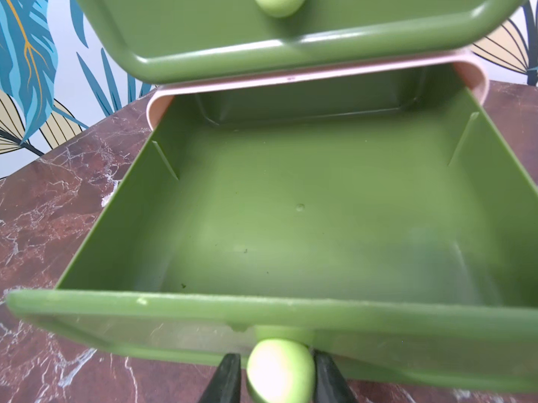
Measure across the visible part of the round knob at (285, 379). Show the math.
Actual size ≈ 2.2 cm
Edges: (246, 379), (315, 379)
Size in pixels = 315 − 246 = 69 px
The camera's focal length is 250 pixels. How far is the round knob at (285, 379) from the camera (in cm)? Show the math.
Distance = focal length × actual size / size in pixels = 250 × 2.2 / 69 = 8.0 cm
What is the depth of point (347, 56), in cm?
11.5
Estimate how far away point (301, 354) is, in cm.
8.1
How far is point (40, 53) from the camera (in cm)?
44.3
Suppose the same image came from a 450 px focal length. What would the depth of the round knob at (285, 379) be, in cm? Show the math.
Distance = focal length × actual size / size in pixels = 450 × 2.2 / 69 = 14.3 cm
